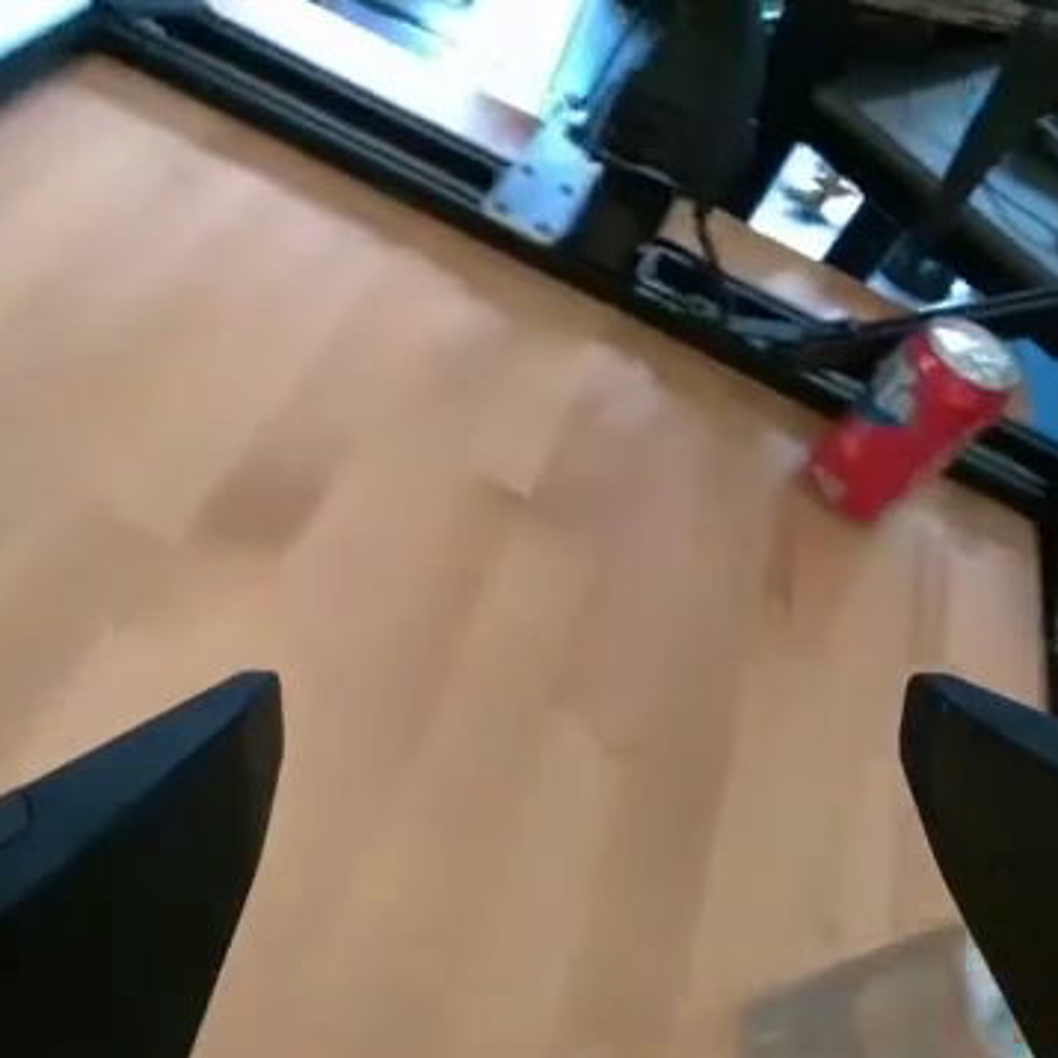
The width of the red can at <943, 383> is 6.1 cm.
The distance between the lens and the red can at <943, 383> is 51.0 cm.
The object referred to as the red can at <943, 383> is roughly 12.7 cm long.
